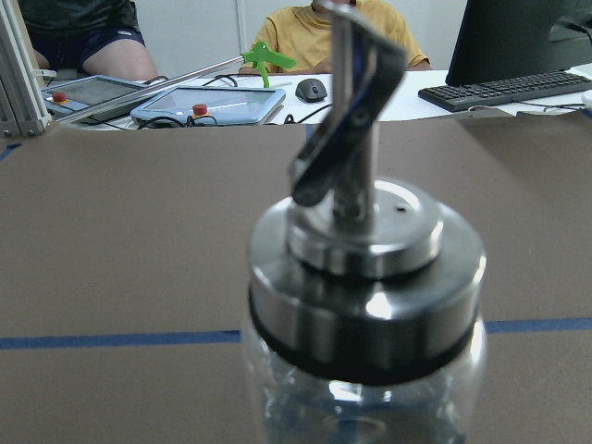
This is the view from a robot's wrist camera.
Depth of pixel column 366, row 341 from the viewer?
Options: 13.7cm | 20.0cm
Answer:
13.7cm
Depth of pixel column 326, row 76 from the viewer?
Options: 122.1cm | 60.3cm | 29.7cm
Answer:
122.1cm
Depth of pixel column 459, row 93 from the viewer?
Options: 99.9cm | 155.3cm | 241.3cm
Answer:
99.9cm
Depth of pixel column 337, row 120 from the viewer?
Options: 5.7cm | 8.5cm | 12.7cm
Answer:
12.7cm
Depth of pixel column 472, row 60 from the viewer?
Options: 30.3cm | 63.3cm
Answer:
63.3cm
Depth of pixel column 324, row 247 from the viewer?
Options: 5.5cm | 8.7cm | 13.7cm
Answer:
13.7cm
